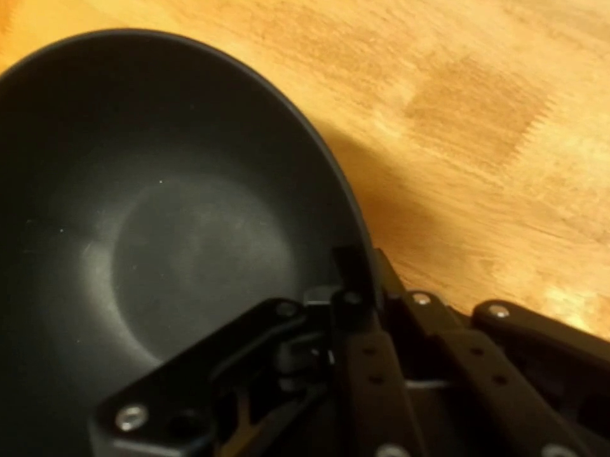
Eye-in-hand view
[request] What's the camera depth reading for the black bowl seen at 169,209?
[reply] Roughly 0.217 metres.
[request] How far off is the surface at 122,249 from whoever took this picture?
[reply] It's 0.222 metres away.
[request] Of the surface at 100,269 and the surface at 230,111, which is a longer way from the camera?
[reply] The surface at 100,269, it's more distant.
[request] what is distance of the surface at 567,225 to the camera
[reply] Depth: 0.231 metres.
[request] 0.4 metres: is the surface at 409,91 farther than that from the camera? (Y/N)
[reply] N
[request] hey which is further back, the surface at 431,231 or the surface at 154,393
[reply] The surface at 431,231 is deeper.
